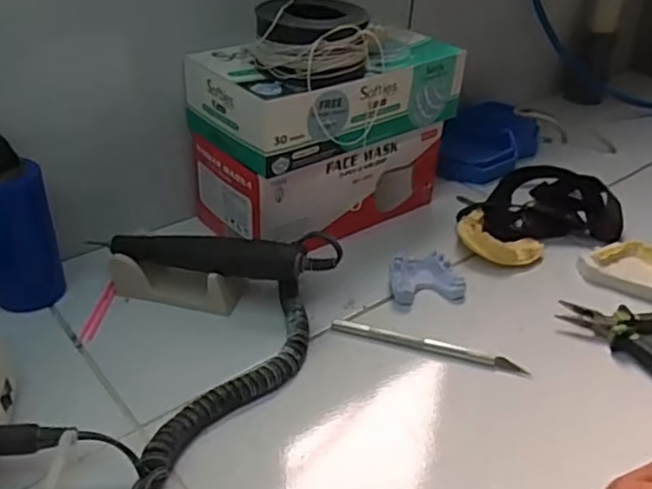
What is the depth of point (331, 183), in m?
0.523
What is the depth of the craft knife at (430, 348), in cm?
44.5
